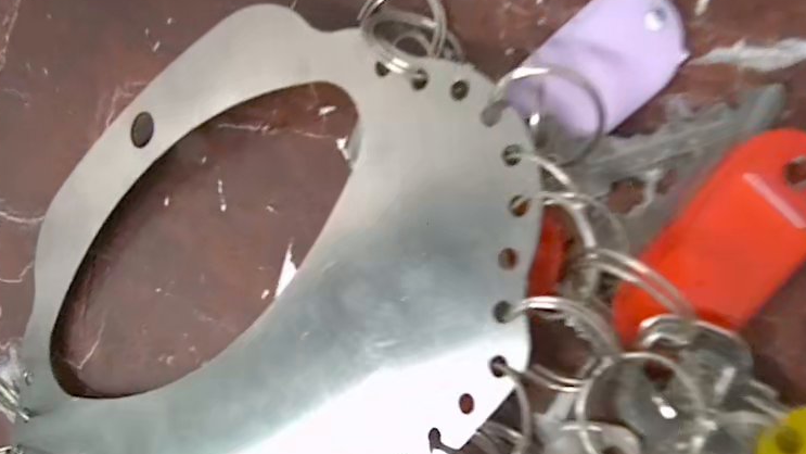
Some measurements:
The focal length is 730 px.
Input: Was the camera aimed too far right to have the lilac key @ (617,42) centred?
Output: no
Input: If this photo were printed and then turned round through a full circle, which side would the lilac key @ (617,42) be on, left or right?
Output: right
